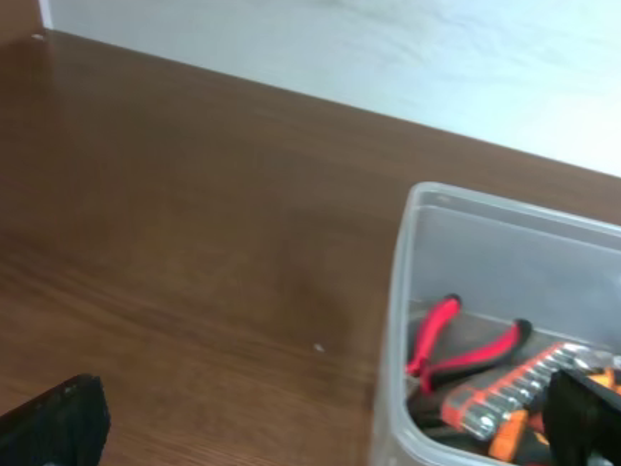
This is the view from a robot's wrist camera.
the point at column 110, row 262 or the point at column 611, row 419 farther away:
the point at column 110, row 262
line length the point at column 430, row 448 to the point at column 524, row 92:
50 cm
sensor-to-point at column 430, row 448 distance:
16 cm
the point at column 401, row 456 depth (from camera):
17 cm
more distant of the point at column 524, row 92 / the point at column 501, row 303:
the point at column 524, row 92
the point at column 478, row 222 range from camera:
32 cm
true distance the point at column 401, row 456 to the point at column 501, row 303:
21 cm
